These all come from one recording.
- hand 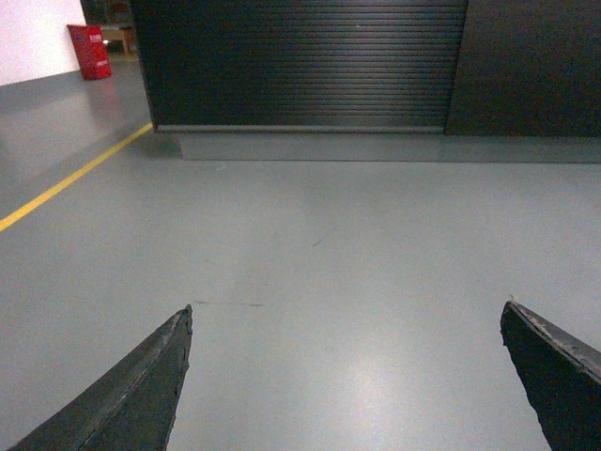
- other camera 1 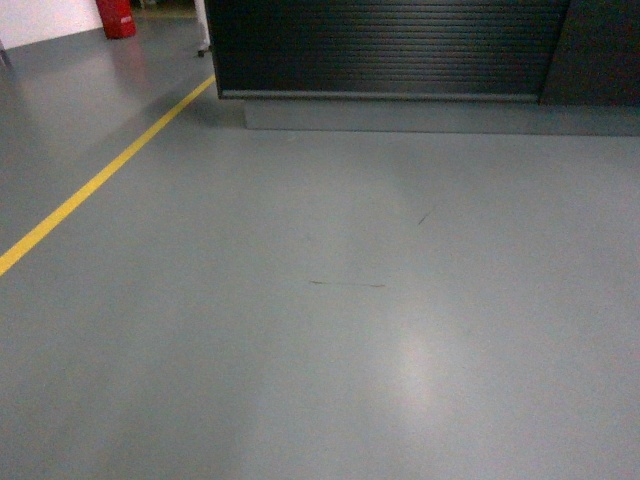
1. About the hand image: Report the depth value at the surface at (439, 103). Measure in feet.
5.5 ft
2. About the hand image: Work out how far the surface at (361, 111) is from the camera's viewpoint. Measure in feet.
5.5 ft
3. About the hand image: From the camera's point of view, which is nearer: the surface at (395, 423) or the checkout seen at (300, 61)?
the surface at (395, 423)
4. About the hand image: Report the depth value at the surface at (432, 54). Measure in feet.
5.2 ft
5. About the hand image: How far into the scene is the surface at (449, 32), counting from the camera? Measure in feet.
5.1 ft
